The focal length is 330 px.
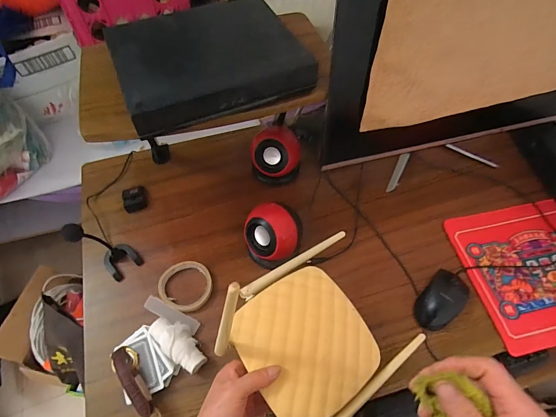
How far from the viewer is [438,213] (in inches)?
26.41

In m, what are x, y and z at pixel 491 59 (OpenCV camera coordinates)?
(0.330, -0.229, 0.530)

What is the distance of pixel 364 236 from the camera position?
2.081 ft

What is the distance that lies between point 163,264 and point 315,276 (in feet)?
0.98

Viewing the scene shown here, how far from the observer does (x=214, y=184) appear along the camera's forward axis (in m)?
0.69

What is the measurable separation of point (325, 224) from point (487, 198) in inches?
13.54

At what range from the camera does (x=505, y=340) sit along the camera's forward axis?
0.54 metres

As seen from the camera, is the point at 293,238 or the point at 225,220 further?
the point at 225,220

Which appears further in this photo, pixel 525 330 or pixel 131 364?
pixel 525 330

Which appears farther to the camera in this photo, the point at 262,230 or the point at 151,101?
the point at 262,230

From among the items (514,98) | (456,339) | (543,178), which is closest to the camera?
(456,339)

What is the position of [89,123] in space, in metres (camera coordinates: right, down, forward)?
(-0.263, -0.117, 0.450)

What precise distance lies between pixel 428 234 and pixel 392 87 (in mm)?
296

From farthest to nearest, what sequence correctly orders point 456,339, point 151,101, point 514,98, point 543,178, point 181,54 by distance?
point 543,178
point 514,98
point 456,339
point 181,54
point 151,101

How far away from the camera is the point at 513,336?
1.773 feet

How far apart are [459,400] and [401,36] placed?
1.434 feet

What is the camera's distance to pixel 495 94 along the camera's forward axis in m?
0.58

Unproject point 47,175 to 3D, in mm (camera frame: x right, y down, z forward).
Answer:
(-692, -97, 959)

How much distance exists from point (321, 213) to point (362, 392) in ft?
1.10

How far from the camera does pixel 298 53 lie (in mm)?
469

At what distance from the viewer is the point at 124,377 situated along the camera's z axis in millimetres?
451

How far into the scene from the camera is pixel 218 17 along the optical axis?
0.53 meters

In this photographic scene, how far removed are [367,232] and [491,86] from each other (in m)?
0.32
